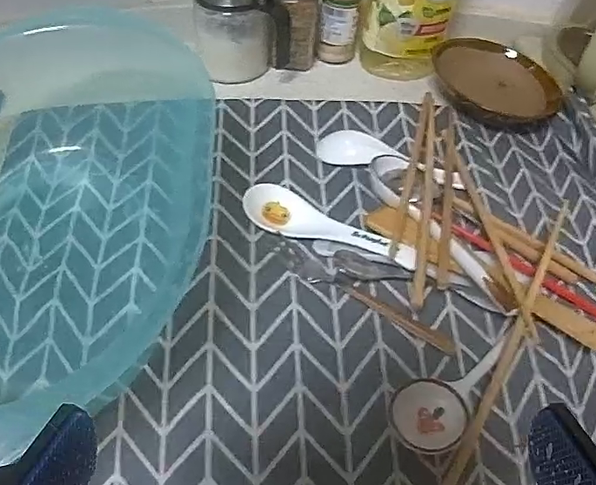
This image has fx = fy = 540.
Q: Which of the spot at x=79, y=214 and the spot at x=24, y=484 is at the front, depth-wise? Answer in a sentence.
A: The spot at x=24, y=484 is closer.
Q: Say the depth of the spot at x=12, y=2. Tell me briefly.
A: About 48.7 cm.
Q: What is the distance between the camera and the spot at x=244, y=43? Answer in a sentence.
A: That's 47.9 cm.
Q: What's the camera depth reading for the spot at x=3, y=82? Answer in a sentence.
A: The spot at x=3, y=82 sits about 40.7 cm away.
Q: Say the depth of the spot at x=215, y=337. Tell me briefly.
A: 34.3 cm, roughly.
Q: Estimate the camera's range to the spot at x=379, y=262. Tell me briefly.
A: Looks like 38.9 cm.
Q: what's the real distance the spot at x=215, y=337 to the spot at x=3, y=82
Tell me briefly.
A: Looks like 29.5 cm.
